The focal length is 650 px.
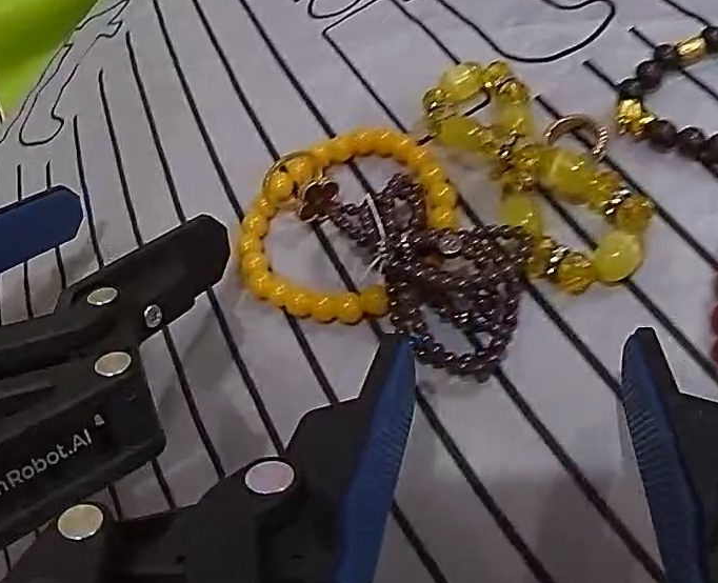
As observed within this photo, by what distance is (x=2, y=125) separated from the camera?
1.008 feet

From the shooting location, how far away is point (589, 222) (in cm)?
15.2

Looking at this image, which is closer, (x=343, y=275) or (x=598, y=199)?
(x=598, y=199)

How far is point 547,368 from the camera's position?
0.142 m

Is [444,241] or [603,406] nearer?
[603,406]

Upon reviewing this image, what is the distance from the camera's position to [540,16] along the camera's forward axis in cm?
19.0

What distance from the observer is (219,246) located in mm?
170

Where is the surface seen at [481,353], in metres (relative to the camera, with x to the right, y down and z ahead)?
(0.028, 0.014, 0.147)

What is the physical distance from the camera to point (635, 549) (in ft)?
0.382

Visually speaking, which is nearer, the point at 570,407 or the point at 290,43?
the point at 570,407

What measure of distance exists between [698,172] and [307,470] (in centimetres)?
12.1

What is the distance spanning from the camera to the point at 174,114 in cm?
24.1

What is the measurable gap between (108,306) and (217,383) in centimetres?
5.3

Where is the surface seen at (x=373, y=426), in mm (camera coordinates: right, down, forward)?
(2, 21, 99)

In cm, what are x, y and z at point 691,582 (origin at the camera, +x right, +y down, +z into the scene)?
(3.6, 3.6, 6.5)

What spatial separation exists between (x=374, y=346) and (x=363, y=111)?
0.080m

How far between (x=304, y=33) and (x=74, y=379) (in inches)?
6.73

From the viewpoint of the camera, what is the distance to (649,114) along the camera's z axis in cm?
15.2

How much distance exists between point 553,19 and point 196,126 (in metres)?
0.133

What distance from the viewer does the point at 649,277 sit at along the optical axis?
0.461 ft

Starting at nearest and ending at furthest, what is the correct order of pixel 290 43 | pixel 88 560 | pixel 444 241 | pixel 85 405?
pixel 88 560 < pixel 85 405 < pixel 444 241 < pixel 290 43

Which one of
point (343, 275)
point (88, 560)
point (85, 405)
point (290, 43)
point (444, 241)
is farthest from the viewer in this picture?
point (290, 43)

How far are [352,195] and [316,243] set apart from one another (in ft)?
0.058
